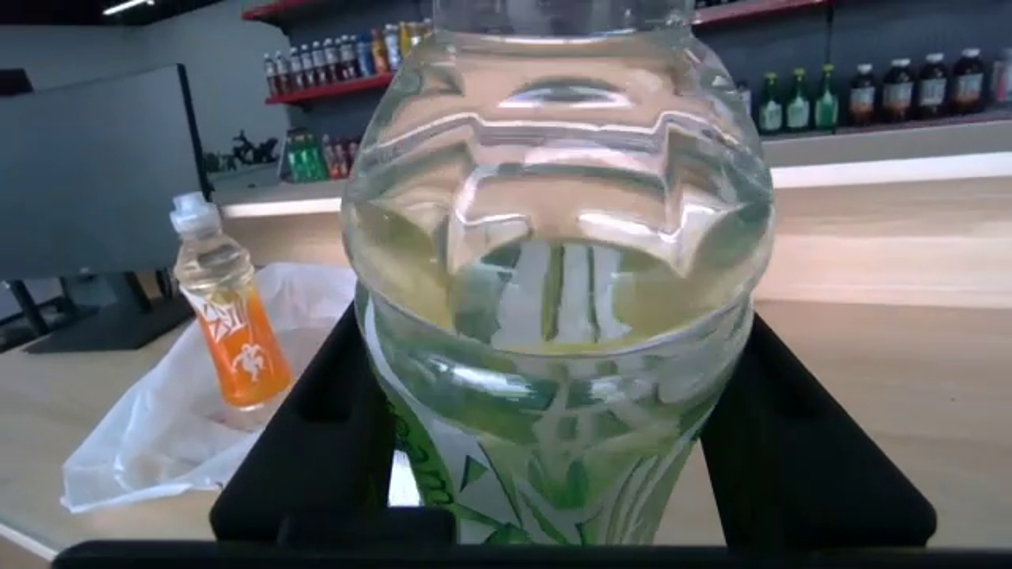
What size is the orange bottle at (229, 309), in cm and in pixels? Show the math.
True span ≈ 22.6 cm
Endpoints: (185, 195), (266, 403)
Apparent span = sqrt((266 - 185)^2 + (403 - 195)^2) = 223 px
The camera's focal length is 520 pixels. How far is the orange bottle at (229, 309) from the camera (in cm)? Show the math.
Depth = focal length * true span / apparent span = 520 * 22.6 / 223 = 52.7 cm
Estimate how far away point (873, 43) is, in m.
1.71
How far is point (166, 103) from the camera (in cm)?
73.5
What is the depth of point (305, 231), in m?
0.90
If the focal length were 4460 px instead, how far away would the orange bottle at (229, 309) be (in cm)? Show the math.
Depth = focal length * true span / apparent span = 4460 * 22.6 / 223 = 452.0 cm
